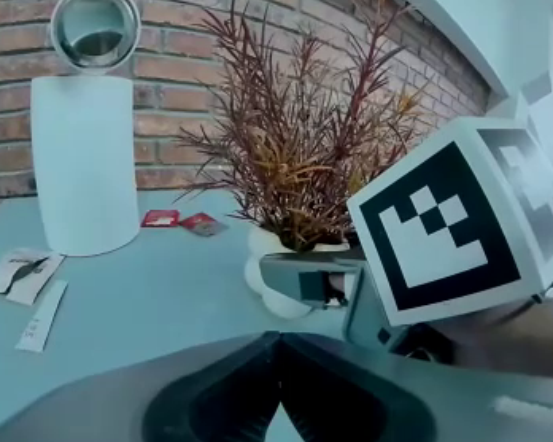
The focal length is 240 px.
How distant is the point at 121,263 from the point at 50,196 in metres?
0.12

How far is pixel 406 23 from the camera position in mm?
615

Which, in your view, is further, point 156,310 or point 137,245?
point 137,245

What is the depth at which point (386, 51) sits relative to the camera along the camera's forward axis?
2.066ft

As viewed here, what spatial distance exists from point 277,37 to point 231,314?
0.58 m

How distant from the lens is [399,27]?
61.3cm

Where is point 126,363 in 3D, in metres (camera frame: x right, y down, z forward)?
(-0.114, 0.108, 0.149)

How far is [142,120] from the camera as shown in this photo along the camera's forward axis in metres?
0.42

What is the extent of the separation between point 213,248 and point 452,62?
1.22m

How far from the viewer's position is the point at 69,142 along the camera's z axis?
0.20 m

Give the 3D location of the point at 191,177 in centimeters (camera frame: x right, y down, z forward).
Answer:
(-19.2, -9.9, 52.1)

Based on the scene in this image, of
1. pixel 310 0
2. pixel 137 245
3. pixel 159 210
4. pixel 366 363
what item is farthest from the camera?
pixel 310 0

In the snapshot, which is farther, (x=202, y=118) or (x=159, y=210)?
(x=202, y=118)

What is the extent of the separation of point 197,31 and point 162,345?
54.2 cm

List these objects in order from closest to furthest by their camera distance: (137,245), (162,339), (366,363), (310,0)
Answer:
(366,363) → (162,339) → (137,245) → (310,0)

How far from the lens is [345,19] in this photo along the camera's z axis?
52.7 centimetres

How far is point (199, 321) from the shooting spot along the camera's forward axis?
202 mm

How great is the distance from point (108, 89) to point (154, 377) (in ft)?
0.92

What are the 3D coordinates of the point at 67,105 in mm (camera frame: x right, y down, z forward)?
(-215, -119, 186)

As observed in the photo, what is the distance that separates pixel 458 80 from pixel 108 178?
1.36 m

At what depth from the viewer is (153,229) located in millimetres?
335

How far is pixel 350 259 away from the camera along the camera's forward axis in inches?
5.53

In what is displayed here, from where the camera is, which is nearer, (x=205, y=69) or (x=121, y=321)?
(x=121, y=321)
